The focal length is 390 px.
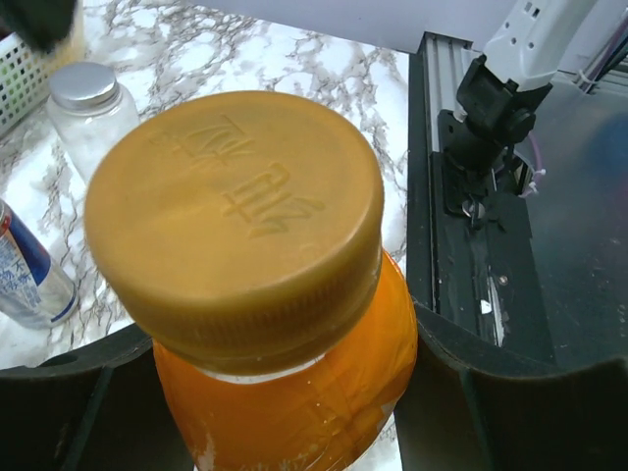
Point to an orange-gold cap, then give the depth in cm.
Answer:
(236,217), 4.3 cm

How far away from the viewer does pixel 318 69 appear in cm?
60.3

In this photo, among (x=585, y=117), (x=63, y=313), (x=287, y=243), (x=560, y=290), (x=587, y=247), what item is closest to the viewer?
(x=287, y=243)

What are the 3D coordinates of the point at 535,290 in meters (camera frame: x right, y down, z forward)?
(0.250, 0.058, 0.436)

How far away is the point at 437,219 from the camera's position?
47.6 centimetres

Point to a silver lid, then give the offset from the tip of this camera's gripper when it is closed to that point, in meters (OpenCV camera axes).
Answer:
(83,85), offset (-0.190, -0.149, 0.171)

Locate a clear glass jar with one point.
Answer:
(93, 122)

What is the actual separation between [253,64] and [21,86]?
0.981ft

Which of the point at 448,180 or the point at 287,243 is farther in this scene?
the point at 448,180

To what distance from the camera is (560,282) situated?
45.0cm

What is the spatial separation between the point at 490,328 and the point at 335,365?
0.393m

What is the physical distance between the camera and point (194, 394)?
69mm

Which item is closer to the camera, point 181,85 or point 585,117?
point 181,85

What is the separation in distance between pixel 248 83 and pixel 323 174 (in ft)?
1.854

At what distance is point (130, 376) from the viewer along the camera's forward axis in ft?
0.242

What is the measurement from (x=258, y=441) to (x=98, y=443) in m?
0.027

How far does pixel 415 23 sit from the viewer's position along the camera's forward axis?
2.254ft

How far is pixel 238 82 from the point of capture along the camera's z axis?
55.5 centimetres

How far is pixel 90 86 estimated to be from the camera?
0.321m

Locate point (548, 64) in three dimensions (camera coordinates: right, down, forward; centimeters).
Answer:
(22.7, -17.3, 37.3)
